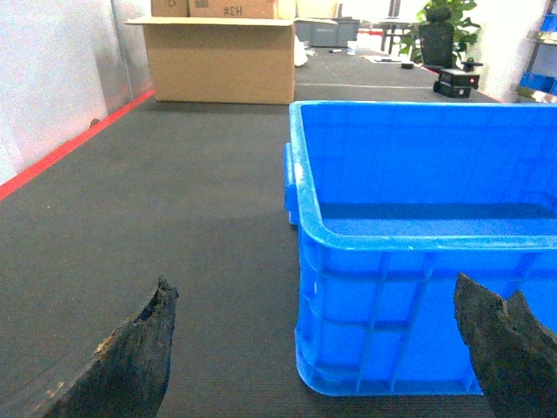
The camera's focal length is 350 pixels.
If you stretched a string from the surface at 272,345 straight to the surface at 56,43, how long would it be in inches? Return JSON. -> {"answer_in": 34.3}
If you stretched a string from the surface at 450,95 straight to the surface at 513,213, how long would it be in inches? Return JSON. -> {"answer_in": 36.2}
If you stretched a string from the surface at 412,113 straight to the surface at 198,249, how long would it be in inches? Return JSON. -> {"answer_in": 13.5}
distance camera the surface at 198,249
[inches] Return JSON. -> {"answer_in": 18.5}
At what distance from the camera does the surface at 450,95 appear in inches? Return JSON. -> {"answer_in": 50.9}
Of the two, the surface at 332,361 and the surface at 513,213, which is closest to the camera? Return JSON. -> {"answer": "surface at 332,361"}
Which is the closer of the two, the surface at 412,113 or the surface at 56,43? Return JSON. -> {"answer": "surface at 412,113"}
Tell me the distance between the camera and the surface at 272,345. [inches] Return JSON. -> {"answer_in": 13.4}
